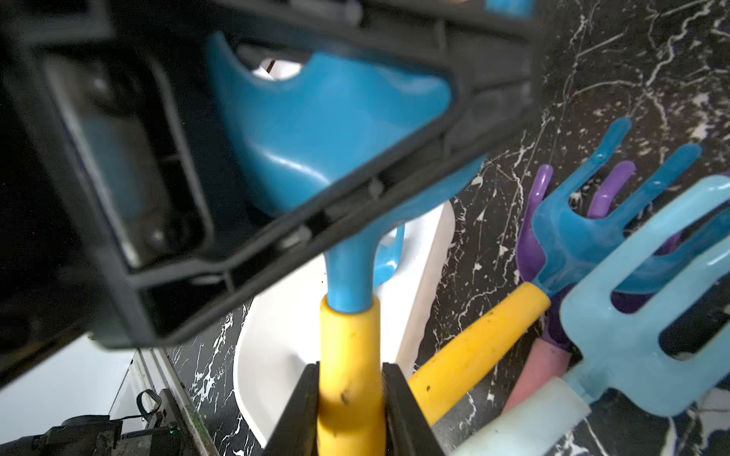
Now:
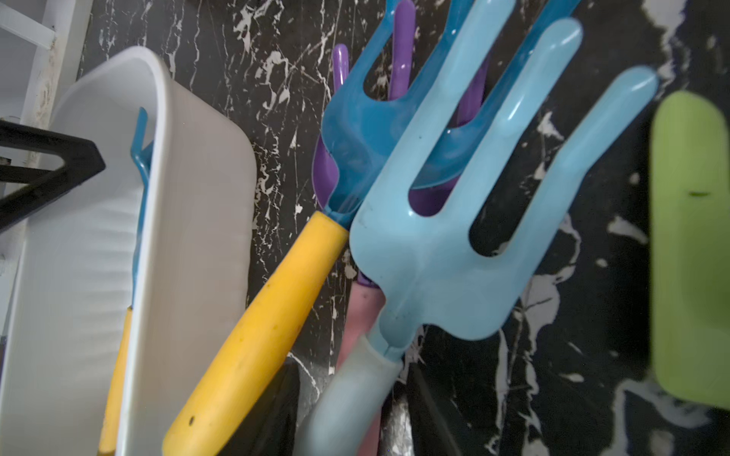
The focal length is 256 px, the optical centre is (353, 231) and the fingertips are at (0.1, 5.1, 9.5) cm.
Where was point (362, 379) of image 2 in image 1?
[562, 406]
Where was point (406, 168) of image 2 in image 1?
[611, 275]
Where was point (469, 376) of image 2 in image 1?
[632, 444]
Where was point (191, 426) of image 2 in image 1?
[428, 391]
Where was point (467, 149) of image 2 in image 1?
[661, 273]
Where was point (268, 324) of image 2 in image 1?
[489, 346]
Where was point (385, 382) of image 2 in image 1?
[579, 415]
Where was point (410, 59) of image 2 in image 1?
[614, 194]
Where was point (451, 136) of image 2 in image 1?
[648, 261]
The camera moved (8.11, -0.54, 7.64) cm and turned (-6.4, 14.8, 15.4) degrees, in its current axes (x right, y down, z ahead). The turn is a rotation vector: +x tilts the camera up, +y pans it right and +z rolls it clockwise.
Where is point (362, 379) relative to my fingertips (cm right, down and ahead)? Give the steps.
In image 1: (562, 406)
Lens distortion: small
Without the rotation = (562, 406) rotated by (6.4, -14.8, -15.4) degrees = (489, 304)
Parallax in x = 489 − 362 = 127 px
Pixels from centre = 489 − 353 = 136 px
Depth = (focal length × move right − pixels from centre × move ahead) / parallax = (256 × 8.11 − 136 × 7.64) / 127 = (2076.16 − 1039.04) / 127 = 1037.12 / 127 = 8.2 cm
Right of the camera ≈ 0.3 cm
Down from the camera ≈ 4.4 cm
From the fingertips = (right, down, depth) − fingertips = (0.3, 4.4, 8.2) − (0.1, 5.1, 9.5) = (0.2, -0.7, -1.3) cm
Between the fingers? maybe
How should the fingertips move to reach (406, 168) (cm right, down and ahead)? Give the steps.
In image 1: (611, 275)
Lens distortion: small
Without the rotation = (611, 275) rotated by (6.4, -14.8, -15.4) degrees = (502, 192)
Parallax in x = 502 − 406 = 96 px
Pixels from centre = 502 − 353 = 149 px
Depth = (focal length × move right − pixels from centre × move ahead) / parallax = (256 × 8.11 − 149 × 7.64) / 96 = (2076.16 − 1138.36) / 96 = 937.8 / 96 = 9.8 cm
Right of the camera ≈ 2.0 cm
Down from the camera ≈ -2.2 cm
From the fingertips = (right, down, depth) − fingertips = (2.0, -2.2, 9.8) − (0.1, 5.1, 9.5) = (1.9, -7.3, 0.3) cm
Between the fingers? no
